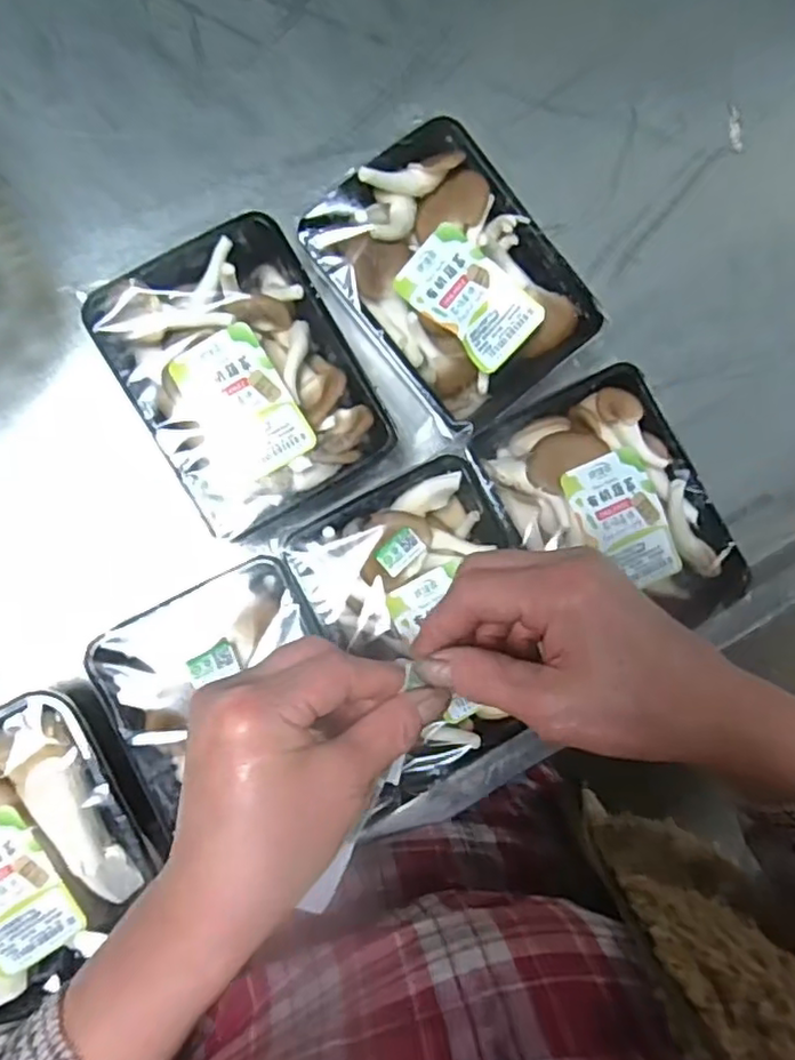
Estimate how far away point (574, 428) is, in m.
0.416
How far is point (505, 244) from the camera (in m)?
0.413
